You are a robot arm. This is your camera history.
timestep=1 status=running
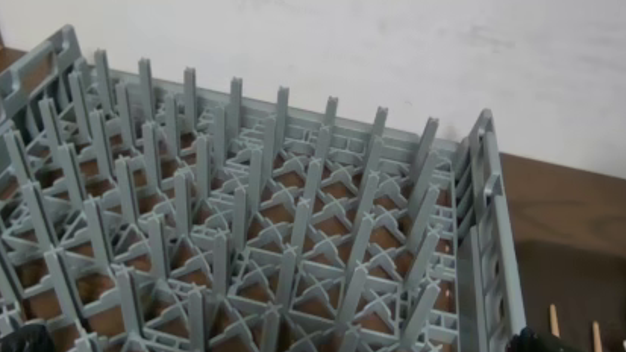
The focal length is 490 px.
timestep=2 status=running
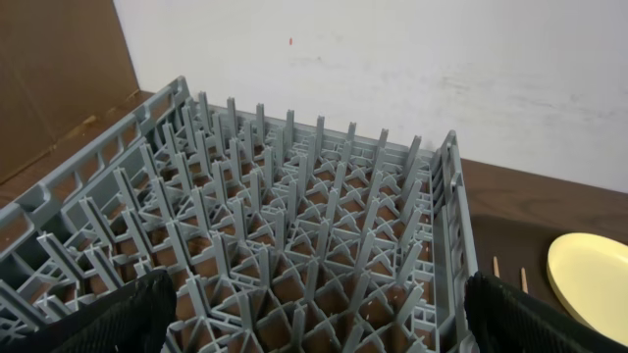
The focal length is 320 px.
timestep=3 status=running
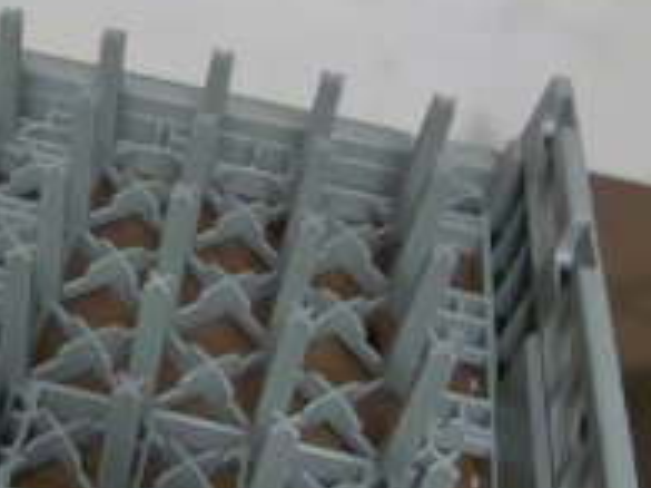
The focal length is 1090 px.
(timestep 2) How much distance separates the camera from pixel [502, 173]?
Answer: 0.605 meters.
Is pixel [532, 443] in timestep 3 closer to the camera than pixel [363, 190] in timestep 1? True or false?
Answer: True.
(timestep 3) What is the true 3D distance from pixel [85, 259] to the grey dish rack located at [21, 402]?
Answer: 0.095 meters.
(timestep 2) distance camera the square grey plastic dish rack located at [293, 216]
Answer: 0.456 meters.
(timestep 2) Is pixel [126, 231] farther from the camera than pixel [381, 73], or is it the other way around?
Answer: Pixel [381, 73].
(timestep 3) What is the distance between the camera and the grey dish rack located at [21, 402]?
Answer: 0.433 meters.
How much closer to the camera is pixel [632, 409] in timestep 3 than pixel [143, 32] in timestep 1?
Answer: 0.103 meters.
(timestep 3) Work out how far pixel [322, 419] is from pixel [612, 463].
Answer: 0.133 meters.
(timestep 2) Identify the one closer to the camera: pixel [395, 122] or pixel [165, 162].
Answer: Pixel [165, 162].
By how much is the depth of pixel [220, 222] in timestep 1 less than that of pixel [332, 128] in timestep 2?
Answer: 0.189 meters.
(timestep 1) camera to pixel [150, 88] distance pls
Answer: 0.573 meters.
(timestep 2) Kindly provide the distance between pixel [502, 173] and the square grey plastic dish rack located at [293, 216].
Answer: 0.421 meters.
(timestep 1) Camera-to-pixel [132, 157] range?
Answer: 0.531 meters.
